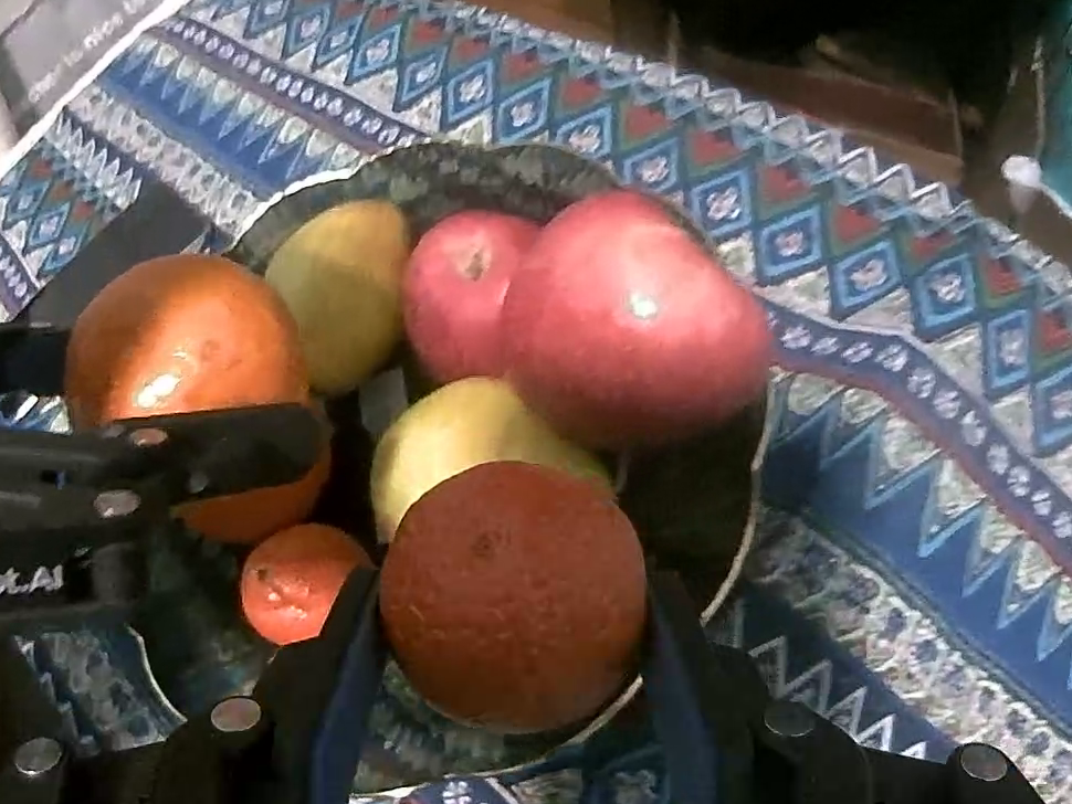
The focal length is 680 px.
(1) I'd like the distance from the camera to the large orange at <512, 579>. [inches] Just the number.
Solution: 3.8
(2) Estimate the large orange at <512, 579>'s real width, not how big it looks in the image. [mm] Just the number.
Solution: 41
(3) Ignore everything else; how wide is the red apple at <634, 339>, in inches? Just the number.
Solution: 2.6
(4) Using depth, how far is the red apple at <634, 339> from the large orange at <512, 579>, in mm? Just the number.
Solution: 85
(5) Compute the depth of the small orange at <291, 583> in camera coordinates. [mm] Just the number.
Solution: 207
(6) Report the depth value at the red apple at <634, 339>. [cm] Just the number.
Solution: 16.3
